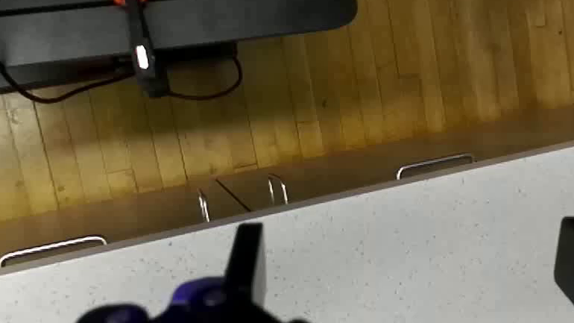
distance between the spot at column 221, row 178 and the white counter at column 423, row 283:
0.77m
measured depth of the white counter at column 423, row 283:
0.52m
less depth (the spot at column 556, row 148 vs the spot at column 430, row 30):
the spot at column 556, row 148
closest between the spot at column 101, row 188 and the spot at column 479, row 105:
the spot at column 101, row 188
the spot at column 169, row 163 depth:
1.33m
